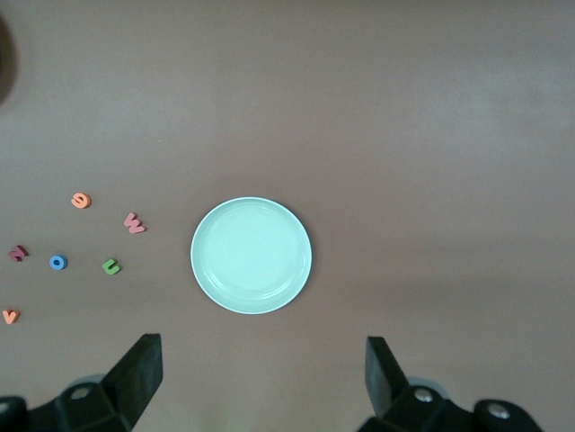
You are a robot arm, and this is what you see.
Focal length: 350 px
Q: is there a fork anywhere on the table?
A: No, there's no fork in view.
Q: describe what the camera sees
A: A round turquoise plate sits on a plain grey-brown surface with a few small colourful letter-shaped pieces to its left and two black gripper fingers at the bottom edge.
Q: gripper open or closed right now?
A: The gripper is open.
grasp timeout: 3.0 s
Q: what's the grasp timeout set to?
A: The grasp timeout is 3.0 s.
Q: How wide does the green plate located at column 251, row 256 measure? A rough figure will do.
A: 200 millimetres
